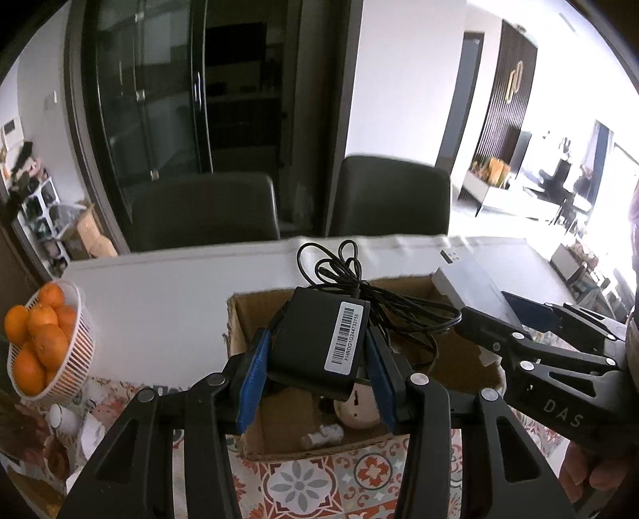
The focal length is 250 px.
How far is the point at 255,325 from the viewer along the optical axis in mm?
241

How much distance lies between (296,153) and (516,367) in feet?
4.944

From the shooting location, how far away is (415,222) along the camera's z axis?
699 millimetres

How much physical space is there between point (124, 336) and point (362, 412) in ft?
1.287

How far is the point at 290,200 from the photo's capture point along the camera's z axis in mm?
1601

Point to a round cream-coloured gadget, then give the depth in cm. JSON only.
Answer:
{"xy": [358, 411], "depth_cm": 24.7}

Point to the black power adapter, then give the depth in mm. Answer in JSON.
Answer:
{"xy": [320, 351], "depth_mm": 107}

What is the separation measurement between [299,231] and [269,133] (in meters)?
1.041

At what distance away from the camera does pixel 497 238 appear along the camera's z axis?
1.986ft

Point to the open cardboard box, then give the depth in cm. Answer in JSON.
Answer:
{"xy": [256, 315], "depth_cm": 23.2}

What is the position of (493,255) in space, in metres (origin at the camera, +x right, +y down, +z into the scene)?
(0.480, -0.043, 0.540)

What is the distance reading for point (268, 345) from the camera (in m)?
0.109

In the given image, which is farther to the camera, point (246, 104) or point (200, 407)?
point (246, 104)

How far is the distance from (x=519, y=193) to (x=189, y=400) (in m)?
3.215

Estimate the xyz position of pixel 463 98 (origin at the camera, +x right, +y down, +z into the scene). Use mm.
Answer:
(1774, -2090, 2007)

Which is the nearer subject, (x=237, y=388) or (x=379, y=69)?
(x=237, y=388)

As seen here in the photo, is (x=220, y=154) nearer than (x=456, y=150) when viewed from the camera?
Yes

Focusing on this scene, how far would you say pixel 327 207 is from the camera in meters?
1.442

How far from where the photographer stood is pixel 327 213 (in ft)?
4.786

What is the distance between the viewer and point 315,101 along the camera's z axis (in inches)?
44.45
